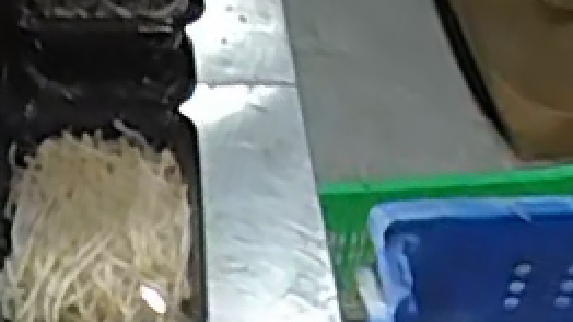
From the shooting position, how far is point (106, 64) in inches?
29.97

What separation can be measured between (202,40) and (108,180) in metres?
0.247

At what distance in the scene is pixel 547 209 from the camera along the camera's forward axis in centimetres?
71.3

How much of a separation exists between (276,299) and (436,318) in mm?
105

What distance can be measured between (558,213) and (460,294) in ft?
0.270

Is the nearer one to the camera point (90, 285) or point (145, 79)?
point (90, 285)

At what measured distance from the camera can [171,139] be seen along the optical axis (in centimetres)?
74.8

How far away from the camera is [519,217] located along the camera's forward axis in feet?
2.342

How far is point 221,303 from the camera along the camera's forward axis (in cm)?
72.4

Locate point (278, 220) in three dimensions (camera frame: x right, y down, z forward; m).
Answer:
(-0.005, 0.038, 0.793)

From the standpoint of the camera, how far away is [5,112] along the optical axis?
30.36 inches

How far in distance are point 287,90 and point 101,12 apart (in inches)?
7.70

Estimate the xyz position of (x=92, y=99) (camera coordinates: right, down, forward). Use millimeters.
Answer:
(-123, -39, 767)

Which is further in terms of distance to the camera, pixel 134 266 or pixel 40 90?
pixel 40 90

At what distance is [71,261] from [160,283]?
0.051 m

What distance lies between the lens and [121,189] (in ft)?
2.298

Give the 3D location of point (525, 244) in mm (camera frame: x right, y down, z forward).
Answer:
(142, 50, 732)

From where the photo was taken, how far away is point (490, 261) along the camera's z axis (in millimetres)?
739

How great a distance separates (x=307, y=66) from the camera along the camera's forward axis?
219.4 cm

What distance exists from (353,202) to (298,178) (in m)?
0.759
